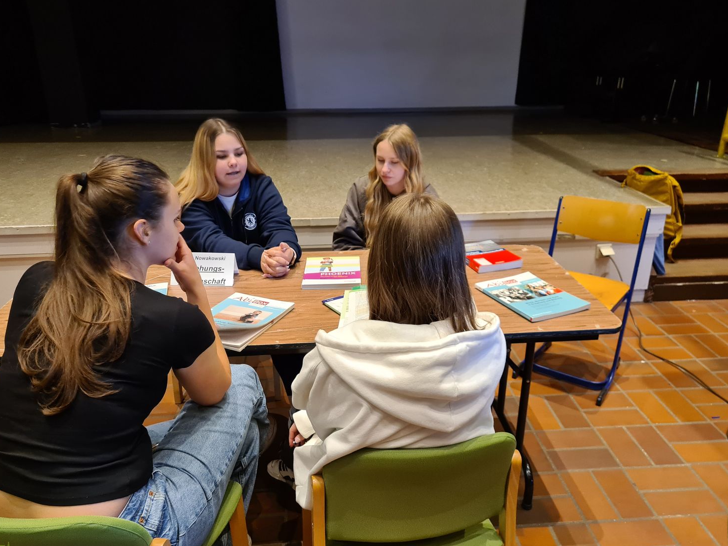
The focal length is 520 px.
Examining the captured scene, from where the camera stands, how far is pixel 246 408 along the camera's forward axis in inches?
56.6

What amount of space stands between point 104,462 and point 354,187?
5.71ft

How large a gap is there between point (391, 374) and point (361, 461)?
18cm

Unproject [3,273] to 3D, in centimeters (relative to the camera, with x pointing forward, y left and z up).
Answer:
(310, 215, 0)

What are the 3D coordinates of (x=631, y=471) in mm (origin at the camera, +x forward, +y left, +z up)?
(2062, -1074, -797)

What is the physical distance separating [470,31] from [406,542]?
746 centimetres

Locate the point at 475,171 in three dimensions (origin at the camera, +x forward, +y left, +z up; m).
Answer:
(4.32, -0.93, 0.85)

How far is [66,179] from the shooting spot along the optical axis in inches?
45.1

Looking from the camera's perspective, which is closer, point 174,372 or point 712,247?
point 174,372

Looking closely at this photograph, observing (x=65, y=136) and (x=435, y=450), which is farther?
(x=65, y=136)

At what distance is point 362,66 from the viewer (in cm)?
734

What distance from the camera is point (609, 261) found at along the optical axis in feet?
11.0

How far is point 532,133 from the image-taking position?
20.1 feet

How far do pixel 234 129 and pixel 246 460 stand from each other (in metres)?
1.43

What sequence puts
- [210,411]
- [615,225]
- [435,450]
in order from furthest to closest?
1. [615,225]
2. [210,411]
3. [435,450]

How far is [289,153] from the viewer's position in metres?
4.98

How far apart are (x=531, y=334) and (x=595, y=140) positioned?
4.75m

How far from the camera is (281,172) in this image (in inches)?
168

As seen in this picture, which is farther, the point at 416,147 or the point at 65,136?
the point at 65,136

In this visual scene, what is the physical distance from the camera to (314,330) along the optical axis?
5.16ft

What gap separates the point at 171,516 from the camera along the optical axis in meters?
1.12

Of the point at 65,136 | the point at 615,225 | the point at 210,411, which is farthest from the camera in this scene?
the point at 65,136

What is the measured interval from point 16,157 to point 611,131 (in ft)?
20.7
